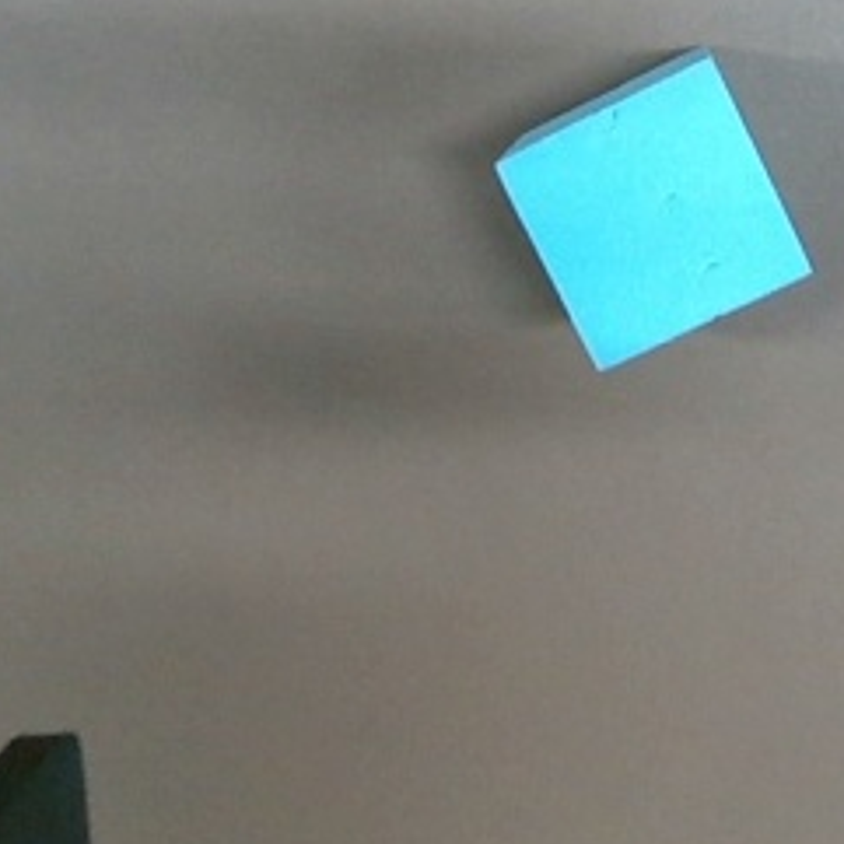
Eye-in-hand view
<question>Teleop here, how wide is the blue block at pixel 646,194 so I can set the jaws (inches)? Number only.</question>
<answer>2.3</answer>
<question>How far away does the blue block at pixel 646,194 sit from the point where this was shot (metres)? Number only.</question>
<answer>0.329</answer>
